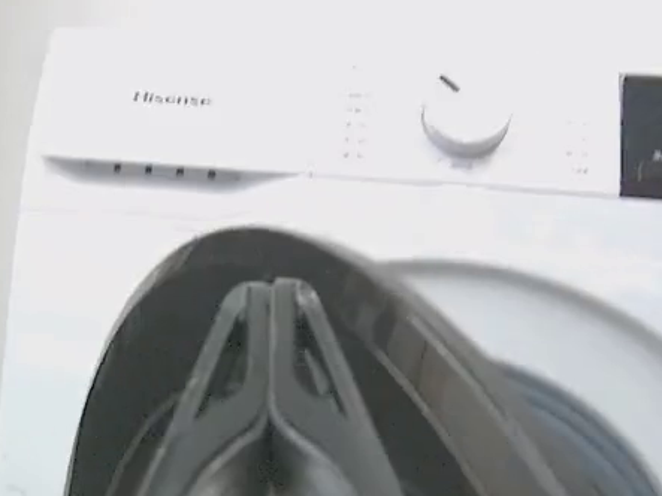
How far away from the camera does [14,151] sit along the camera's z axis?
1037 mm

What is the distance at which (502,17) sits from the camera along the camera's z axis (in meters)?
0.979

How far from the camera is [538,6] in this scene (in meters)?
0.975

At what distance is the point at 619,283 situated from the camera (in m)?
0.465

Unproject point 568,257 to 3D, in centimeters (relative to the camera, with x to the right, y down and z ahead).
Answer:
(14.8, 0.7, 47.1)

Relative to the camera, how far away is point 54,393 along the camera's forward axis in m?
0.489

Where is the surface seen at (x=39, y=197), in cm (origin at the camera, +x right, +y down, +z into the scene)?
(-20.7, -3.5, 50.2)

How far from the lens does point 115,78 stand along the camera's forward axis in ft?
1.676

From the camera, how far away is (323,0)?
1001 millimetres

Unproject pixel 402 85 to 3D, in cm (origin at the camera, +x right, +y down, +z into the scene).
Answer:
(4.6, -10.9, 49.8)

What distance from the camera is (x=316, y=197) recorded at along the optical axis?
487 millimetres

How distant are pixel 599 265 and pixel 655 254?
0.034 m

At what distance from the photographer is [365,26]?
99.2 cm

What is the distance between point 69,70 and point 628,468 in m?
0.466

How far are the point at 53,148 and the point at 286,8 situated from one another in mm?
583

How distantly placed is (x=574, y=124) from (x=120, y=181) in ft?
1.013
